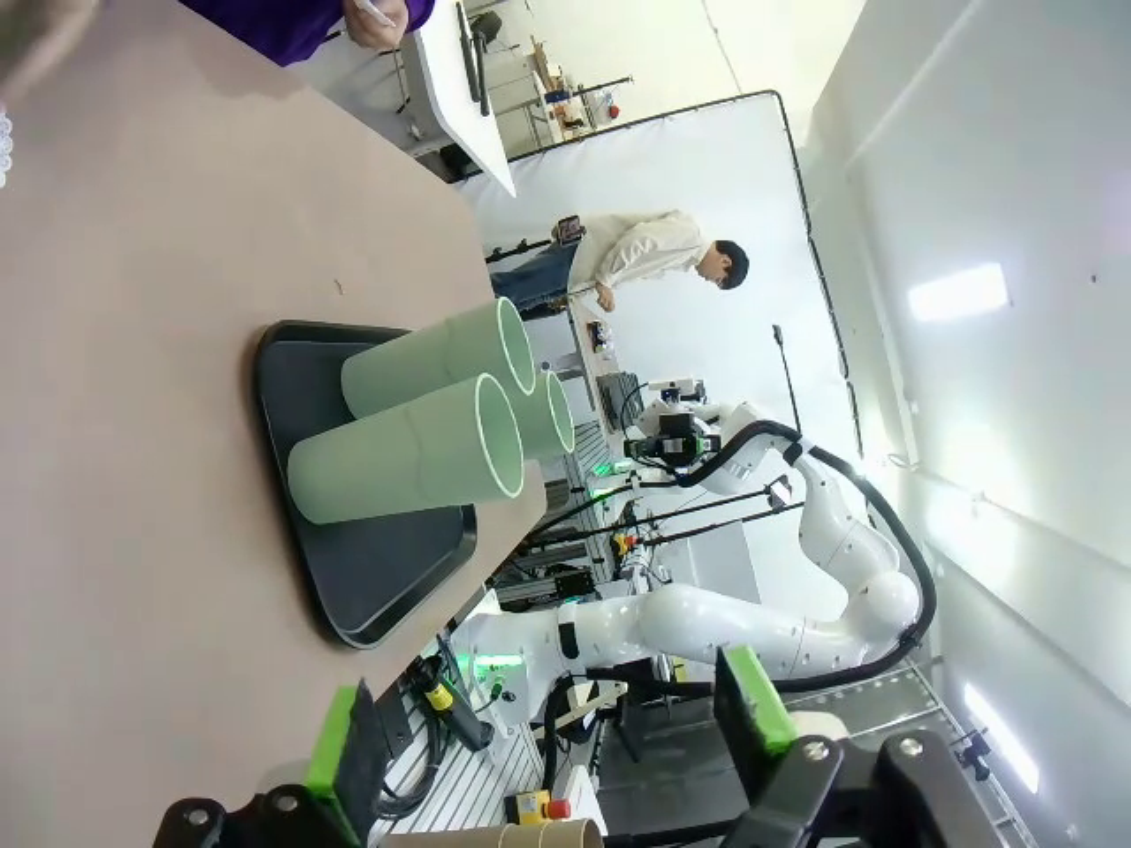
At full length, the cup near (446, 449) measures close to 16.8 centimetres.
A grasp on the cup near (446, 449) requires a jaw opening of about 7.0 centimetres.
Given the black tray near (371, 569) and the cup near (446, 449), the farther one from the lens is the black tray.
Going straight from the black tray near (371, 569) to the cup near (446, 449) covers 18.4 centimetres.
